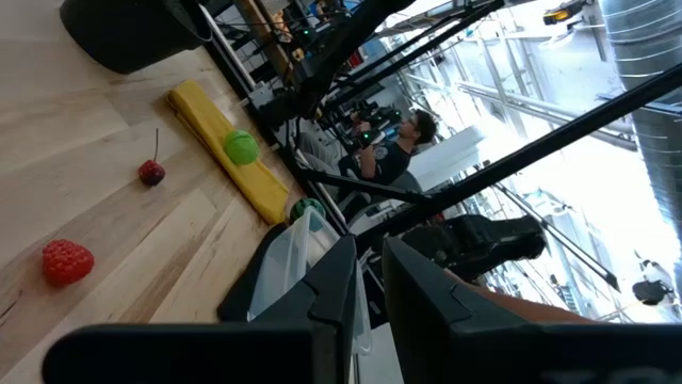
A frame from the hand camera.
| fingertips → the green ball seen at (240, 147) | 42.6 cm |
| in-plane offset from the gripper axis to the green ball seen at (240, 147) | Left 16.0 cm; down 4.9 cm |
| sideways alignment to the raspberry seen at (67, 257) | Left 17.6 cm |
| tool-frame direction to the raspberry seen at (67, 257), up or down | Down |
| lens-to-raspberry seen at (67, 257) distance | 20.4 cm |
